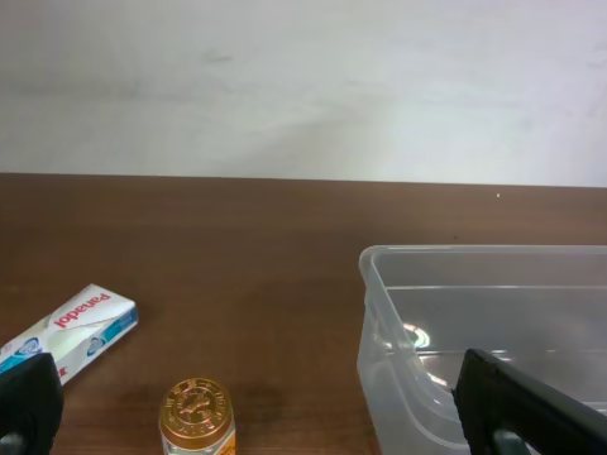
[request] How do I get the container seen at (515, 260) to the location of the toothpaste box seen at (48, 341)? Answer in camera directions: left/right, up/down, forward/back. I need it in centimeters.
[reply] left 33.2 / down 5.7 / back 0.4
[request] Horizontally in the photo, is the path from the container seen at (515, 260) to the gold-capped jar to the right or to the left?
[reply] left
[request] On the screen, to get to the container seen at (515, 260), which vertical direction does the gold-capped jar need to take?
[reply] up
